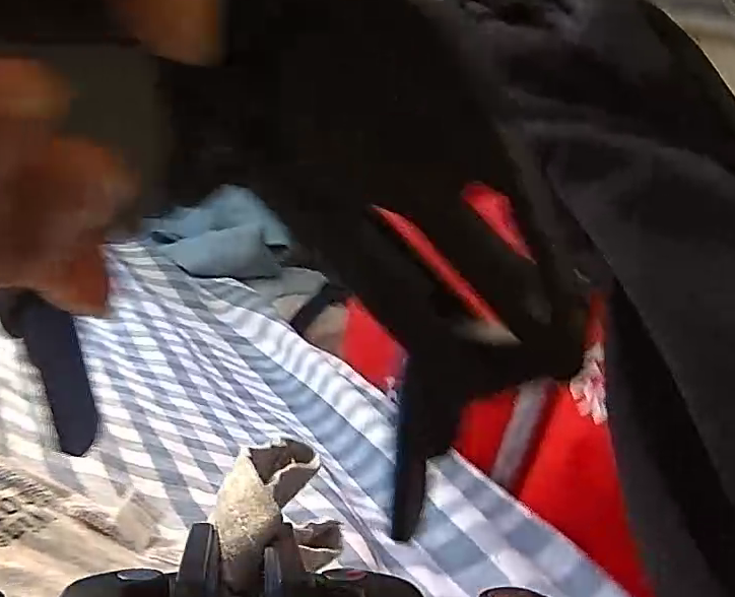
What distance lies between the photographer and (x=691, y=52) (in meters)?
0.51

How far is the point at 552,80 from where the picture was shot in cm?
49.4

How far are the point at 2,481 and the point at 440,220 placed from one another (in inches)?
6.65

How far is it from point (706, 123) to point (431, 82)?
1.355 feet

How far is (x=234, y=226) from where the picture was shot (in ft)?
3.68

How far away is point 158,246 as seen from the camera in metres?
1.00

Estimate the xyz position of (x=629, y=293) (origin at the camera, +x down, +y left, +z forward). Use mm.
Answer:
(-4, -134, 371)

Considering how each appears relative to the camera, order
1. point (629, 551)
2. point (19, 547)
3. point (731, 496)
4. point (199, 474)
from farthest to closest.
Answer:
point (629, 551), point (199, 474), point (731, 496), point (19, 547)

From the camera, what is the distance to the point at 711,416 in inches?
12.90

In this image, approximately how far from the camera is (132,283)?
68.2 centimetres

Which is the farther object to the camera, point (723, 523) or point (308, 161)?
point (723, 523)

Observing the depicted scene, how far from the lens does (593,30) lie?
0.50 meters

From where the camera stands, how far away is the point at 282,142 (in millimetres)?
136

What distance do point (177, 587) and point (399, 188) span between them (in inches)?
3.14

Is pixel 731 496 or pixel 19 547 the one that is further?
pixel 731 496

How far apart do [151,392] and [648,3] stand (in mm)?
456

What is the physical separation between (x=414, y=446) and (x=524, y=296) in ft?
0.14

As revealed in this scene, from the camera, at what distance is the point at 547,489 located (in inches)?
18.83

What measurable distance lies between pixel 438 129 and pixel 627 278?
0.27 metres

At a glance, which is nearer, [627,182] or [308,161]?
[308,161]

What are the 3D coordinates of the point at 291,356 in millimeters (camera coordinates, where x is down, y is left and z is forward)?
(49, 64, 643)

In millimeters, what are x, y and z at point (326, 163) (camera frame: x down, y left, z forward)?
(-25, 7, 138)

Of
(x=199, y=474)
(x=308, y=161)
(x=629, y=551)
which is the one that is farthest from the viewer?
(x=629, y=551)
